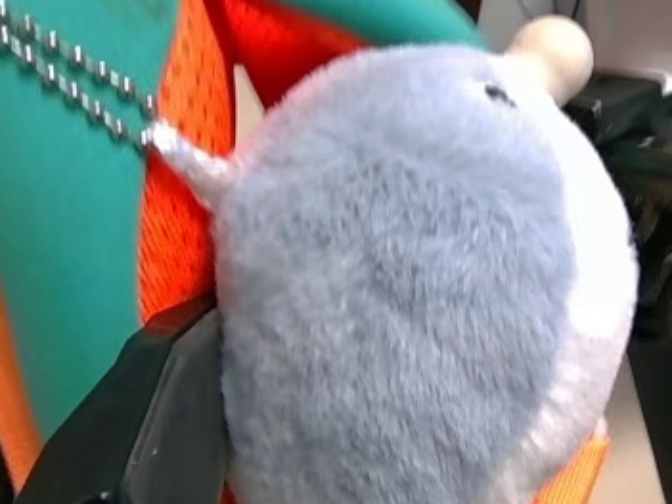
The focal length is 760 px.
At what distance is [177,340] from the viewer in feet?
0.355

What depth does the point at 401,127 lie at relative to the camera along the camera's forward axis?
0.391 ft

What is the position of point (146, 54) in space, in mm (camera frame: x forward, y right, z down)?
(122, -29, -31)

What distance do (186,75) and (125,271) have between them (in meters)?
0.034

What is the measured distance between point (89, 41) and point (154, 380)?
0.055m

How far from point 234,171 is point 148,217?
0.051 ft

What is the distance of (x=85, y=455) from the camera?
0.084 metres

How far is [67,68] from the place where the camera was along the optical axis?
0.118 meters

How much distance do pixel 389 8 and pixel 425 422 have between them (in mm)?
78

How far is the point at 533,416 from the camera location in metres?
0.109

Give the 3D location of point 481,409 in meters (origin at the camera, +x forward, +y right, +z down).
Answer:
(0.109, 0.021, 0.023)

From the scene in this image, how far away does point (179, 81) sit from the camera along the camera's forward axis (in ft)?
0.416

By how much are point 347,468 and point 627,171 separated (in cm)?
12.4

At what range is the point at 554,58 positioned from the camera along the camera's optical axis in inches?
5.22

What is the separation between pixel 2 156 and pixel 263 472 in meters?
0.062

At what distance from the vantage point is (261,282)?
0.119 m

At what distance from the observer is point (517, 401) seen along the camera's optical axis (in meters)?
0.109

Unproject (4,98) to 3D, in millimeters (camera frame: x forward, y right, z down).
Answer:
(117, -49, -23)
